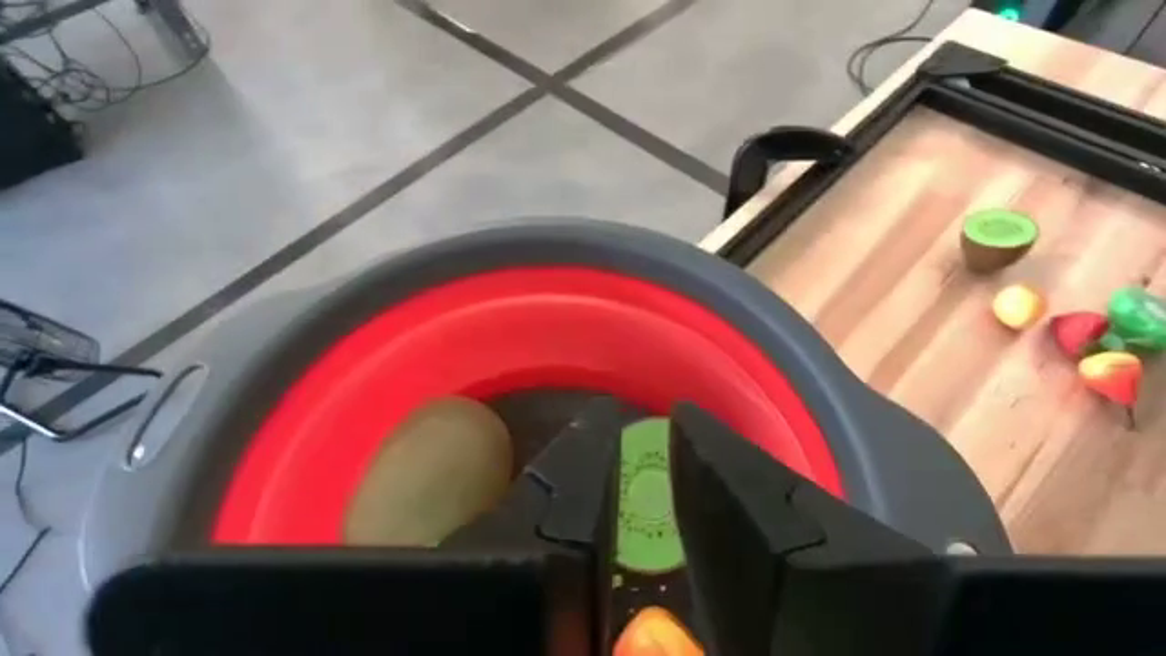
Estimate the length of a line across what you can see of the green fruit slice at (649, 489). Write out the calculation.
Real size ~ 5.0 cm
Opposite edges: (649, 420), (649, 573)
Apparent size = 573 - 420 = 153 px
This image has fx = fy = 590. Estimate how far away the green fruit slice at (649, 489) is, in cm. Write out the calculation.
Distance = focal length * real size / apparent size = 590 * 5.0 / 153 = 19.3 cm
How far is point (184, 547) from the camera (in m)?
0.160
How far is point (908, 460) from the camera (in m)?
0.149
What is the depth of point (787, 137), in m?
0.504
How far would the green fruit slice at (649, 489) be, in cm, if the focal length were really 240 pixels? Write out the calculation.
Distance = focal length * real size / apparent size = 240 * 5.0 / 153 = 7.8 cm
